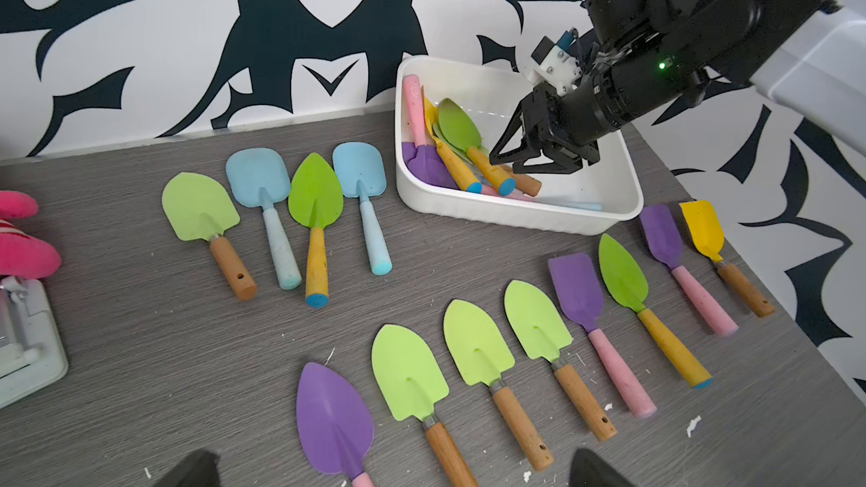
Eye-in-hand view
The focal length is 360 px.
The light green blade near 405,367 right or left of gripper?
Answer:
Right
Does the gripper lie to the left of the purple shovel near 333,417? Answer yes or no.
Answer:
No
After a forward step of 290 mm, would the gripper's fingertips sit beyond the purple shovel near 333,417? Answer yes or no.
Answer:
Yes
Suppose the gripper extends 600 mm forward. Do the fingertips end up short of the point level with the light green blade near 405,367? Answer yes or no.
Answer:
No
